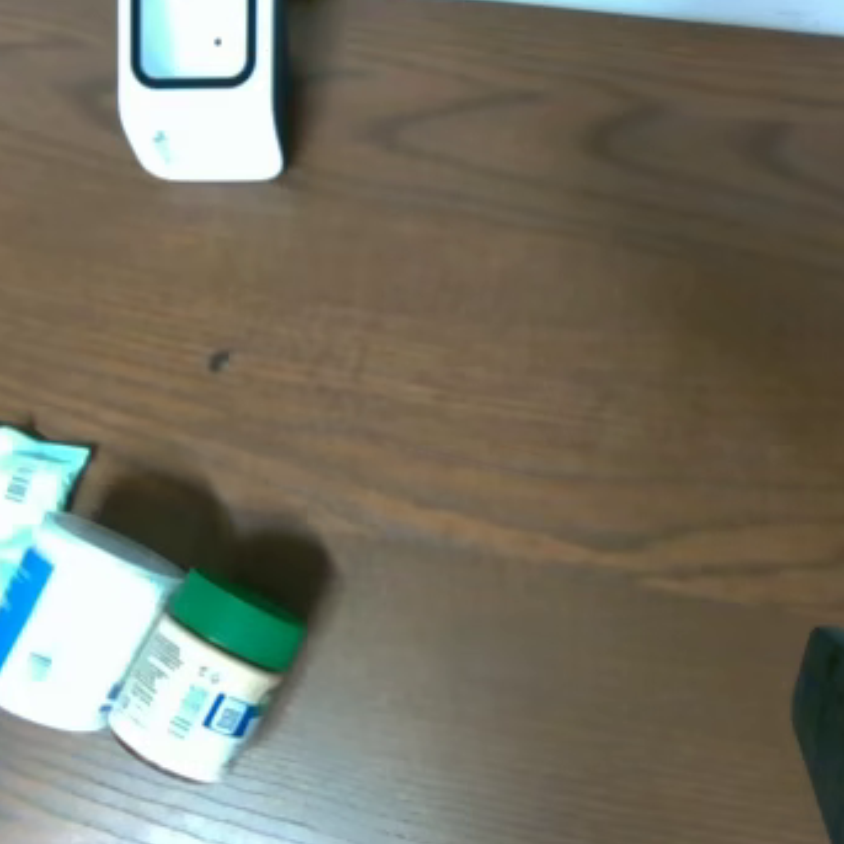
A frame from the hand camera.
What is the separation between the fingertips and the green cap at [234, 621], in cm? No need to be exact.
I'd put it at 29 centimeters.
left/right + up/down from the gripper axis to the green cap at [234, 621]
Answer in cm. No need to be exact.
Move the gripper 7 centimeters to the left and 17 centimeters down.
